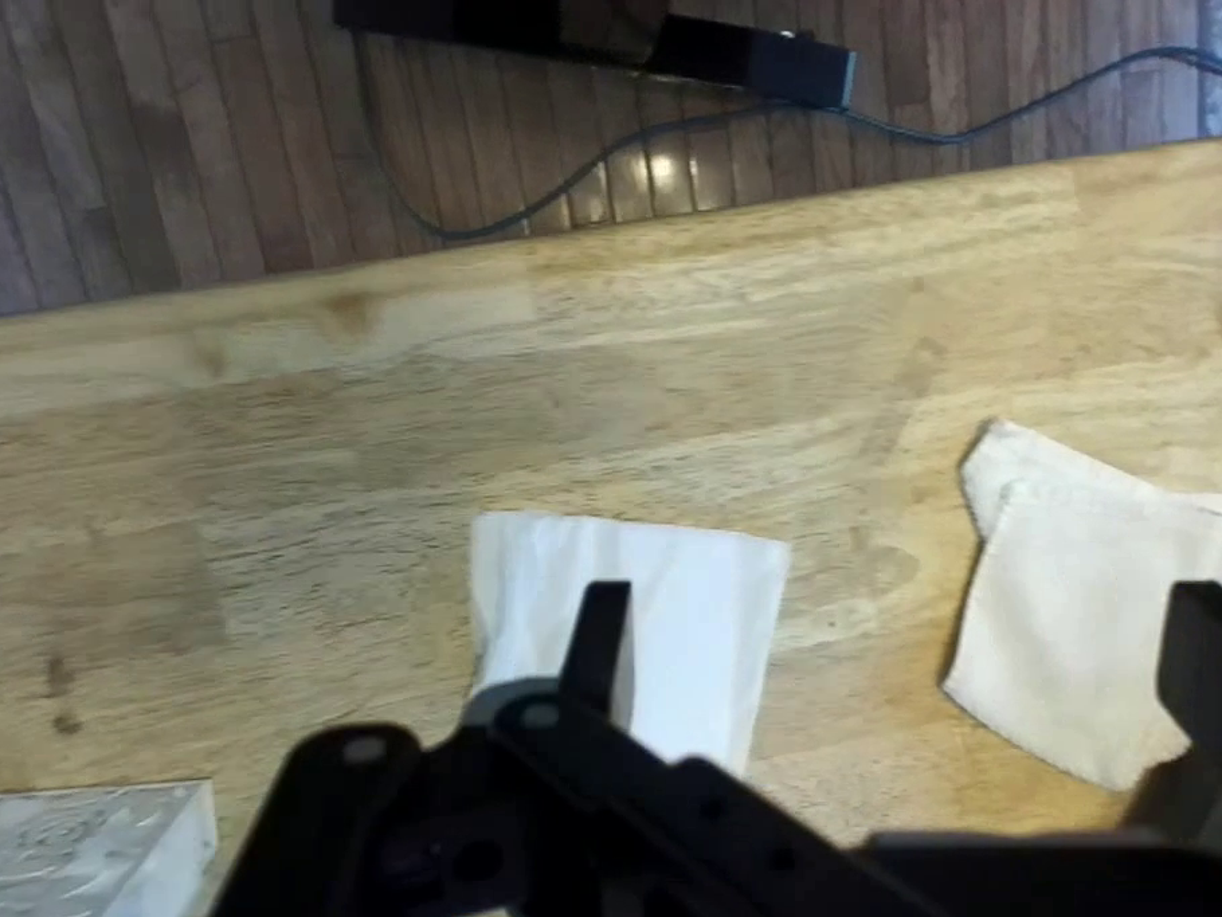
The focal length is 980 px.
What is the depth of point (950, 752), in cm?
57.8
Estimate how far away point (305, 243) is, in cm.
130.1
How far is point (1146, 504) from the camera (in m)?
0.546
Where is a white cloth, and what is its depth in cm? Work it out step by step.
Position in the image: (1093, 539)
Edges: (1074, 774), (1149, 484)
Apparent size = sqrt((1149 - 1074)^2 + (774 - 484)^2) = 300 px
Real size: about 17.3 cm
Distance = focal length * real size / apparent size = 980 * 17.3 / 300 = 56.5 cm
